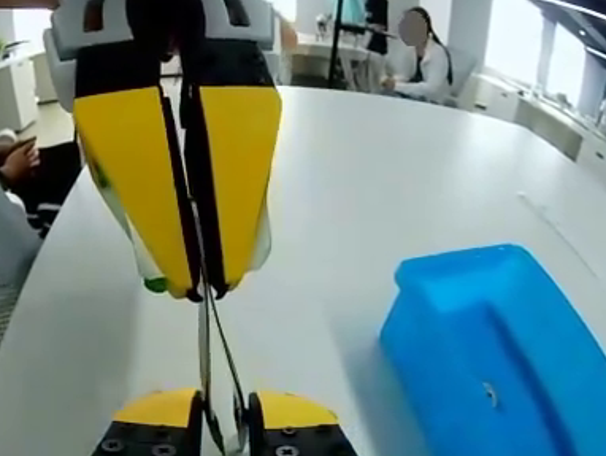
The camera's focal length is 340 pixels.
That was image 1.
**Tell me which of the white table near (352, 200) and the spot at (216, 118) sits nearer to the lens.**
spot at (216, 118)

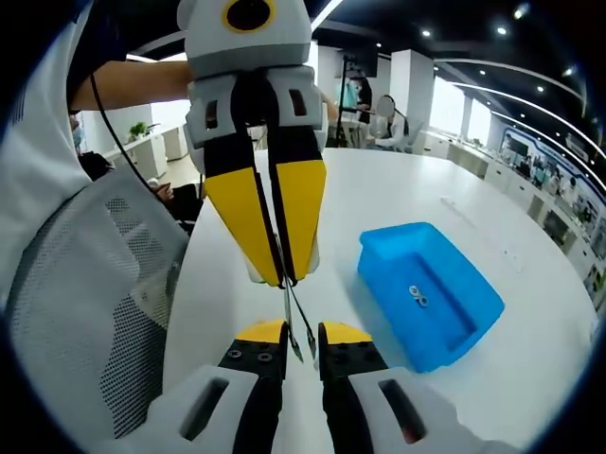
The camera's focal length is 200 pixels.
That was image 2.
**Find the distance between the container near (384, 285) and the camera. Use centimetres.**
19.0

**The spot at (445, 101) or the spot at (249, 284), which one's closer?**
spot at (249, 284)

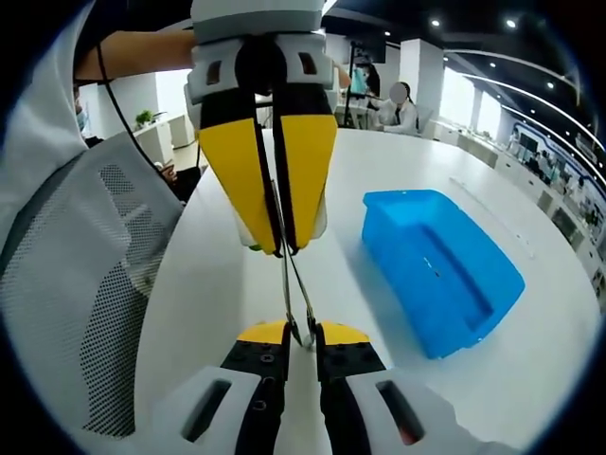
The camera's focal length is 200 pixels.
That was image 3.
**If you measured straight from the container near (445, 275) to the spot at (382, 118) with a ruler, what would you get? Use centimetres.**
243.7

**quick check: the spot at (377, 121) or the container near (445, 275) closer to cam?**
container near (445, 275)

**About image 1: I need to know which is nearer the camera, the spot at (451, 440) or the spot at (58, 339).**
spot at (451, 440)

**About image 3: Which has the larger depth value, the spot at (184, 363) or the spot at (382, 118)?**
spot at (382, 118)

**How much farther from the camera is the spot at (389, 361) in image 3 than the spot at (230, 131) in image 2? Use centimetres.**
3.8

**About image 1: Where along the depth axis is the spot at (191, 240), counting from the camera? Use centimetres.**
7.4

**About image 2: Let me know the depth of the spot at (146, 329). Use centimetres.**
15.8

